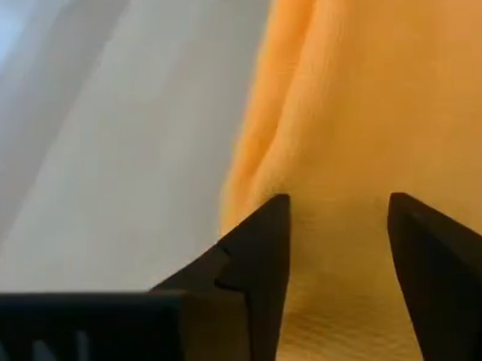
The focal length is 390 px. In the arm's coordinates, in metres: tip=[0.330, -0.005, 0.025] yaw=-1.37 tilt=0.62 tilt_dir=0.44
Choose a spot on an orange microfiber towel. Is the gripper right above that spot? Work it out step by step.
Orange microfiber towel: pixel (446, 53)
Spot straight below the gripper: (339, 218)
Error right in the picture ≈ 0.037 m
Error up in the picture ≈ 0.054 m
Picture right, in the arm's axes = (cos(yaw), sin(yaw)) = (cos(-1.37), sin(-1.37)) = (0.199, -0.980)
Picture up, in the arm's axes = (-sin(yaw), cos(yaw)) = (0.980, 0.199)
Move = error right · picture right + error up · picture up = 0.037 · (0.199, -0.980) + 0.054 · (0.980, 0.199) = (0.060, -0.026) m
Target = tip + move = (0.330, -0.005) + (0.060, -0.026) = (0.390, -0.031) m
Distance to move = √(0.060² + (-0.026)²) = 0.065 m
Lined up (within 0.02 m)? 0.065 ≥ 0.02, so no
